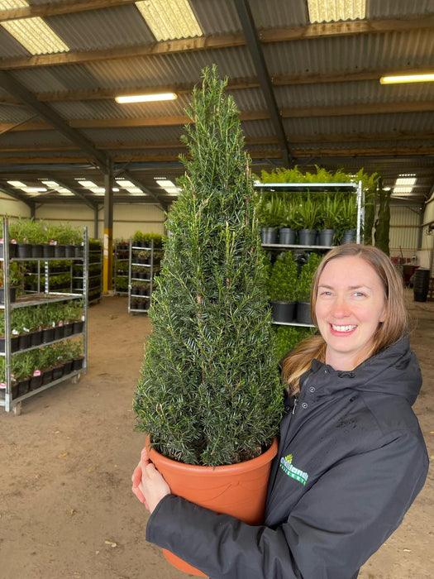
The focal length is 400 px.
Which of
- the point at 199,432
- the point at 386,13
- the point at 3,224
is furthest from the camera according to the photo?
the point at 386,13

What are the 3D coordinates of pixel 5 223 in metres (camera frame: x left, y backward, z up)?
(2.02, -3.85, 0.63)

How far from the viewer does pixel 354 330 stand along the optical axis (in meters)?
1.00

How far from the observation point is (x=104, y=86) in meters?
8.37

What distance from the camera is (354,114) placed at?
8.59 meters

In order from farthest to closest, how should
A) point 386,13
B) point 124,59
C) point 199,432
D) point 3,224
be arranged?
point 124,59, point 386,13, point 3,224, point 199,432

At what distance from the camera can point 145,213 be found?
22203 mm

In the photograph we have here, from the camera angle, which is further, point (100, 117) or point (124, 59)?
point (100, 117)

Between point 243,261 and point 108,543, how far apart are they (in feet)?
7.24

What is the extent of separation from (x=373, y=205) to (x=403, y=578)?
137 inches

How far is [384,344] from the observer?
102 cm

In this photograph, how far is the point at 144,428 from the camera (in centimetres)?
103

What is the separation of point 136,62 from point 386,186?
12736 millimetres

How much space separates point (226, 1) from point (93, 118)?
17.4 feet

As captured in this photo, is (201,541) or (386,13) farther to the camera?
(386,13)

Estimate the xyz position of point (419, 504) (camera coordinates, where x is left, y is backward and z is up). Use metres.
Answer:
(-1.42, -2.84, -1.51)

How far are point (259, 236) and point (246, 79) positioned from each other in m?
7.62

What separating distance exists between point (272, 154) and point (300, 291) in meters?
8.46

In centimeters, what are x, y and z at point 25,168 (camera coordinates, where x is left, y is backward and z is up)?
(685, -1441, 432)

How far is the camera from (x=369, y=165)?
42.2 feet

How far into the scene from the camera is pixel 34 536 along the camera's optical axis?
2.39 metres

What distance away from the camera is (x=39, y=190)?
67.9 ft

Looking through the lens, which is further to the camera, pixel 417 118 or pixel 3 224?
pixel 417 118
